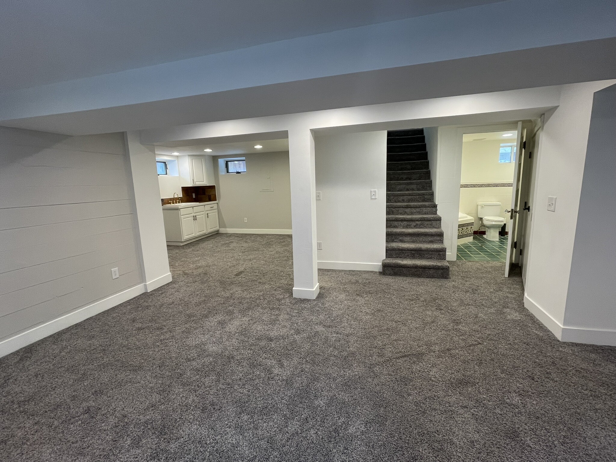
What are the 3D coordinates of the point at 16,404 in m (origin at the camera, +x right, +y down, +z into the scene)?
(-1.83, 1.09, 1.77)

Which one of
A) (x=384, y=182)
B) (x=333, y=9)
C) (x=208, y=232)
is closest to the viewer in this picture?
(x=333, y=9)

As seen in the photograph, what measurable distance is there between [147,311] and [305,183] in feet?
7.14

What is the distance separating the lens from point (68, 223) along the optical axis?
2.73 m

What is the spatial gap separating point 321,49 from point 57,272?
301cm

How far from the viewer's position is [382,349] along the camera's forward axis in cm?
221

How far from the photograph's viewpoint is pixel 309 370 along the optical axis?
200 cm

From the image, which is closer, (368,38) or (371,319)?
(368,38)

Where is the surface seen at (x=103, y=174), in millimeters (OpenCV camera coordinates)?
(-2237, -622, 3080)

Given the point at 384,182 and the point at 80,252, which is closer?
the point at 80,252

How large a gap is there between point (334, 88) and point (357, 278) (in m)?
2.75

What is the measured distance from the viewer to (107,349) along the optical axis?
2.33m

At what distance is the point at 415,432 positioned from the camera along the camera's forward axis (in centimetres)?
148

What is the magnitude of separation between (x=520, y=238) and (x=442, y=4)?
410 cm

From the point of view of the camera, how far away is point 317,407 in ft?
5.48

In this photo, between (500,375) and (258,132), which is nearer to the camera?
(500,375)

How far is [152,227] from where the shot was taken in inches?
142

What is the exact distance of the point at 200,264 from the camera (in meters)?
4.69

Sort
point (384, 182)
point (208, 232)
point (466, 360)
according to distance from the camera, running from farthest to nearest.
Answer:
1. point (208, 232)
2. point (384, 182)
3. point (466, 360)

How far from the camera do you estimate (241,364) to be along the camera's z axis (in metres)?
2.08

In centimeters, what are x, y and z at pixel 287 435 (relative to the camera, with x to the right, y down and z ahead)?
(-11, 108, 149)

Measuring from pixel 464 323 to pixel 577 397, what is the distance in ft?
3.04

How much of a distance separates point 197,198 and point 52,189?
4822 millimetres
